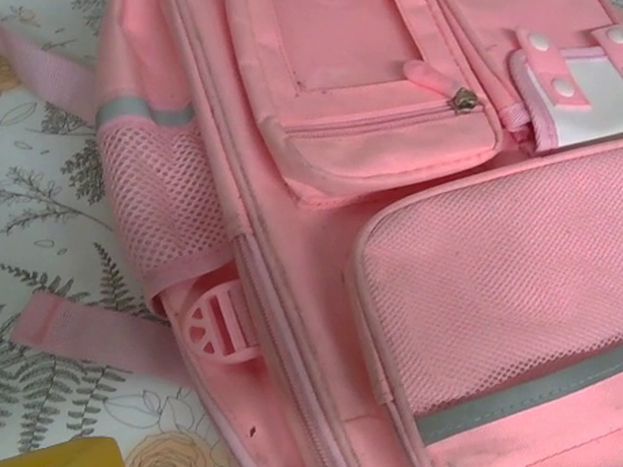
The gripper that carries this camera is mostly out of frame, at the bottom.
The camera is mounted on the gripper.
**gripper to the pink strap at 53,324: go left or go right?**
left

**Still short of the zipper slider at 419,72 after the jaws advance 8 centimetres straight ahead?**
yes

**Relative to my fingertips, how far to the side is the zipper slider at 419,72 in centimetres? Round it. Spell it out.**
two centimetres to the right

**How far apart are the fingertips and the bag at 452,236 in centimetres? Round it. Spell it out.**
thirteen centimetres

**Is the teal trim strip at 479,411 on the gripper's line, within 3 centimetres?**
no

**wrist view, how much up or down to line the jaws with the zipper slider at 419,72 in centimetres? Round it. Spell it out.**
four centimetres up

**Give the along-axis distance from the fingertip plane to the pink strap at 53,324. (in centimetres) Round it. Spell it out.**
fourteen centimetres

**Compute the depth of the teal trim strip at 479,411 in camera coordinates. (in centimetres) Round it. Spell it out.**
nineteen centimetres

